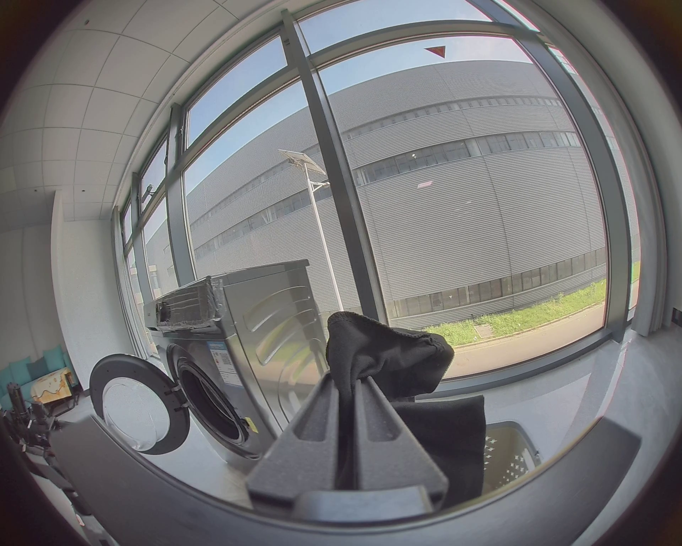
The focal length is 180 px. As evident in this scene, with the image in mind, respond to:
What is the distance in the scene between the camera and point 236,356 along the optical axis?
0.318 metres

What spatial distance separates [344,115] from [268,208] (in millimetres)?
649

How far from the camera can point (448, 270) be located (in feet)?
2.468

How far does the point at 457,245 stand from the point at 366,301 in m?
0.467

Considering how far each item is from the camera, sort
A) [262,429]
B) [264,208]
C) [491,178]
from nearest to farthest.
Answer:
1. [262,429]
2. [491,178]
3. [264,208]

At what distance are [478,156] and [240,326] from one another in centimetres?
107.0

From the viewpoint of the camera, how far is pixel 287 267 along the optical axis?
0.558 metres

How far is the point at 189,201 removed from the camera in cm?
129.5

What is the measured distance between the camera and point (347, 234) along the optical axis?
73.7 centimetres

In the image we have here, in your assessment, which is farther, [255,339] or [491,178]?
[491,178]

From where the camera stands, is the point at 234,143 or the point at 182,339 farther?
the point at 234,143

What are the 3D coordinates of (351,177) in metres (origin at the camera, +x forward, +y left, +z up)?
(0.772, -0.047, 0.426)

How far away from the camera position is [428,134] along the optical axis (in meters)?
0.663

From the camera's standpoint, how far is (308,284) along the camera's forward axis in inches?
25.37

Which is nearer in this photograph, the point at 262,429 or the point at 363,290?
the point at 262,429

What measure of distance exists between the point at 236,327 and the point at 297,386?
252 millimetres

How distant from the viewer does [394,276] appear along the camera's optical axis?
2.745 ft

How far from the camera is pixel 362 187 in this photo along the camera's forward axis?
80.2 cm

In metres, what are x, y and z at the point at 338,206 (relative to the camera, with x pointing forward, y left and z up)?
(0.731, 0.011, 0.269)

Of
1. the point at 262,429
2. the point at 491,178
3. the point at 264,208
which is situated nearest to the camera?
the point at 262,429

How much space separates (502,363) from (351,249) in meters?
0.986

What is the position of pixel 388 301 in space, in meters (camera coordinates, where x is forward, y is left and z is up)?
(0.865, -0.227, -0.137)

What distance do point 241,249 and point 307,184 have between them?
59.6 centimetres
